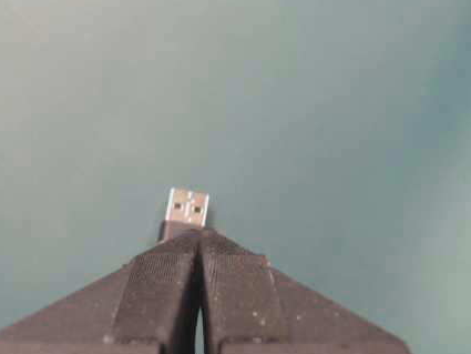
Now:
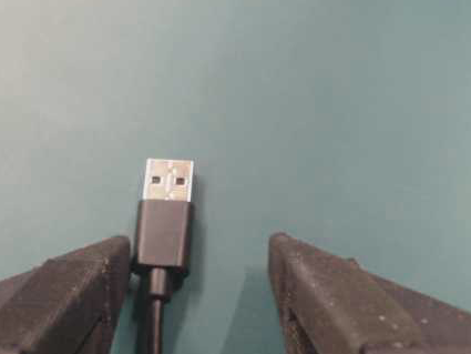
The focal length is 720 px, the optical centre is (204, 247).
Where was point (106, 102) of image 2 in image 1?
[190, 130]
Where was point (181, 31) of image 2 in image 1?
[257, 85]
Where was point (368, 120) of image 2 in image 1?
[393, 184]
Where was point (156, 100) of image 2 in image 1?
[229, 136]
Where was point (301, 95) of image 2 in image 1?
[343, 155]
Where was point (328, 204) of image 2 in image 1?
[353, 244]
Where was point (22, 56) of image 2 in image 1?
[130, 80]
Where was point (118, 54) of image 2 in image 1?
[204, 94]
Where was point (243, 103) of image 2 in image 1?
[297, 152]
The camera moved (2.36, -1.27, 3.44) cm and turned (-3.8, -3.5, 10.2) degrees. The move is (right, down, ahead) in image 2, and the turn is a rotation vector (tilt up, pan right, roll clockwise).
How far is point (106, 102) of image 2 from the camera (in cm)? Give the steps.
Match in image 1: (190, 130)
Lens distortion: small
With the camera's turn undone = (190, 130) rotated by (3.8, 3.5, -10.2) degrees = (209, 81)
Disparity in x = 209 - 106 = 103 px
Pixels from centre = 209 - 204 = 5 px
Depth = (focal length · move right - pixels from centre · move ahead) / disparity = (720 · 2.36 - 5 · 3.44) / 103 = (1699.2 - 17.2) / 103 = 1682 / 103 = 16.3 cm
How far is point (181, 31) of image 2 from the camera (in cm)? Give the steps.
Match in image 1: (257, 85)
Lens distortion: small
With the camera's turn undone = (257, 85) rotated by (3.8, 3.5, -10.2) degrees = (268, 22)
Disparity in x = 268 - 181 = 87 px
Pixels from centre = 268 - 204 = 64 px
Depth = (focal length · move right - pixels from centre · move ahead) / disparity = (720 · 2.36 - 64 · 3.44) / 87 = (1699.2 - 220.16) / 87 = 1479.04 / 87 = 17.0 cm
